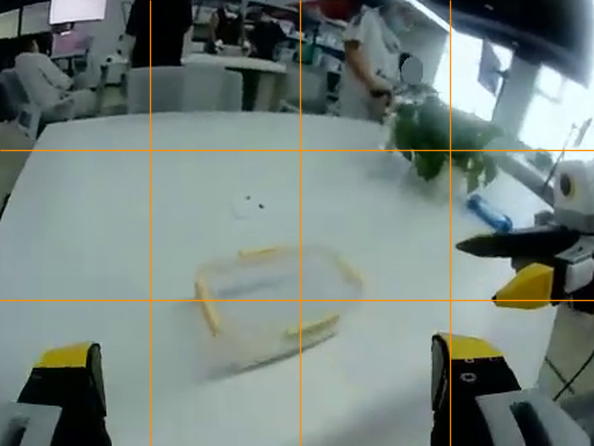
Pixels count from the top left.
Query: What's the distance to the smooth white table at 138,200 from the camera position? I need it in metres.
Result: Around 0.46 m
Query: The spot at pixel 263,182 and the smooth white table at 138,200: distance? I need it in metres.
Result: Around 0.27 m
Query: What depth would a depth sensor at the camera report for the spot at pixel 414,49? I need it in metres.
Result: Around 4.40 m
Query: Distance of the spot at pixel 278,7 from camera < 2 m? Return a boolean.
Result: False
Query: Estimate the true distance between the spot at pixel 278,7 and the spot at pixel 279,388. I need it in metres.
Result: Around 4.80 m
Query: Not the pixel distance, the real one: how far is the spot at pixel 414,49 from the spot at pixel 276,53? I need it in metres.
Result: Around 2.77 m
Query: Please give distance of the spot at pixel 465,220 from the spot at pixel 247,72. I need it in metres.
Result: Around 3.05 m
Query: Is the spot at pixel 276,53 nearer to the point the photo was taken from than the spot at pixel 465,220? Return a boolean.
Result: False
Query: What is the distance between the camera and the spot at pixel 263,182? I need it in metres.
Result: Around 0.61 m
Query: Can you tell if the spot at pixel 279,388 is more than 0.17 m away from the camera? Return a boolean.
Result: True
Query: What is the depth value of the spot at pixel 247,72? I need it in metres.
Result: Around 2.98 m
